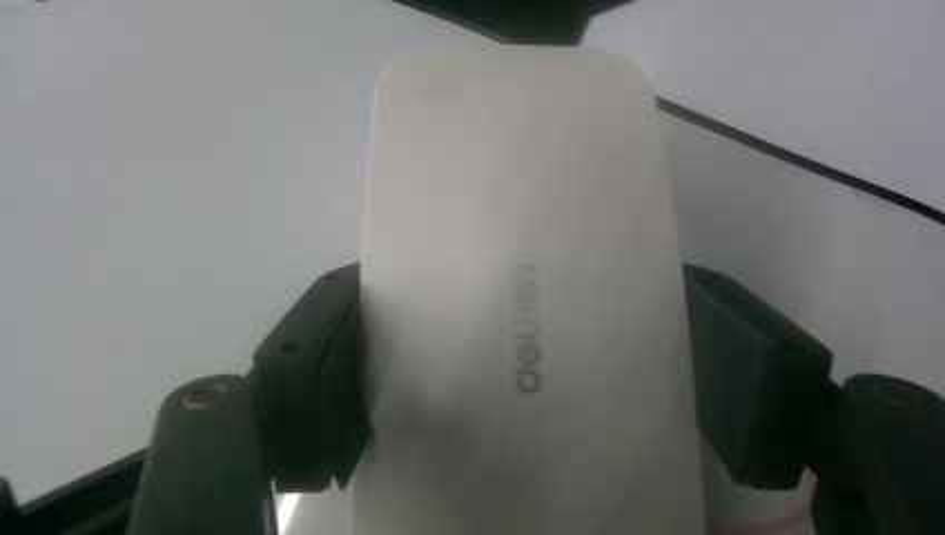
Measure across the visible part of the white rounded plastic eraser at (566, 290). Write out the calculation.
True size ≈ 5.9 cm
Opposite edges: (362, 290), (680, 290)
Apparent size = 680 − 362 = 318 px
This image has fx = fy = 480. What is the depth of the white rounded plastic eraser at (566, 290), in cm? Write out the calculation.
Depth = focal length × true size / apparent size = 480 × 5.9 / 318 = 8.9 cm
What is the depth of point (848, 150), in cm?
19.4
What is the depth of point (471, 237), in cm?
9.1
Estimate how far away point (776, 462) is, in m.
0.071
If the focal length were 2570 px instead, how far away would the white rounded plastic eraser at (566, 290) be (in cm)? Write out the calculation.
Depth = focal length × true size / apparent size = 2570 × 5.9 / 318 = 47.7 cm
